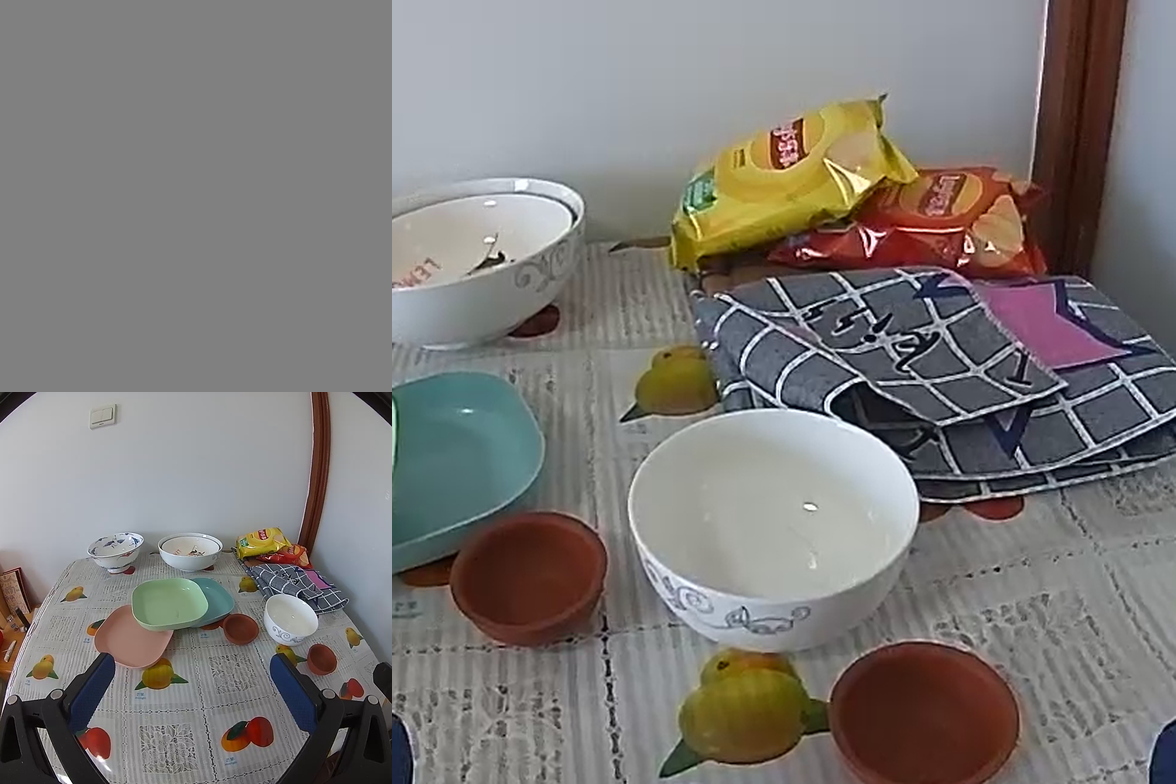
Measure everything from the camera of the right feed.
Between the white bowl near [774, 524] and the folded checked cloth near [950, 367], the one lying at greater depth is the folded checked cloth.
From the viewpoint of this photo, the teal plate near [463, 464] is 46.8 cm away.
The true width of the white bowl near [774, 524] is 12.1 cm.
